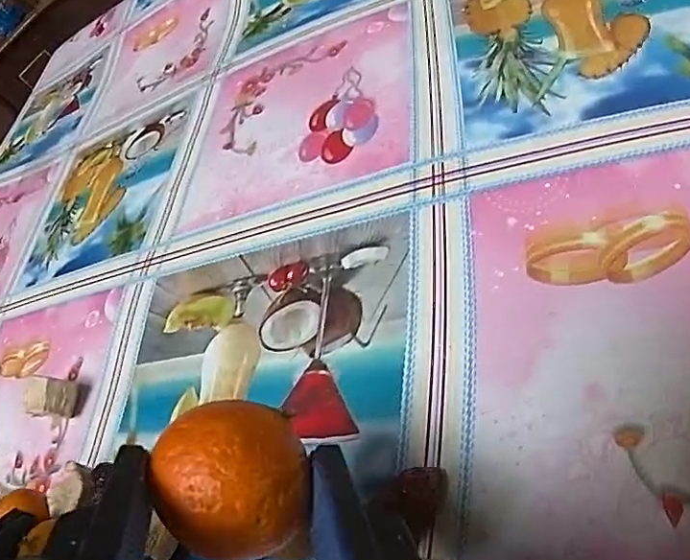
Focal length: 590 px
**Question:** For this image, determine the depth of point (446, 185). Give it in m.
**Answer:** About 0.207 m.

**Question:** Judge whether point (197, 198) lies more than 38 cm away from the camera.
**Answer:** No.

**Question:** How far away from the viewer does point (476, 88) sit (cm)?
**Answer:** About 22.8 cm.

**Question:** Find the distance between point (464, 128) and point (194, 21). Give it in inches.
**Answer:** About 11.6 in.

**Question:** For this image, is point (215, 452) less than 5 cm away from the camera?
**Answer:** No.

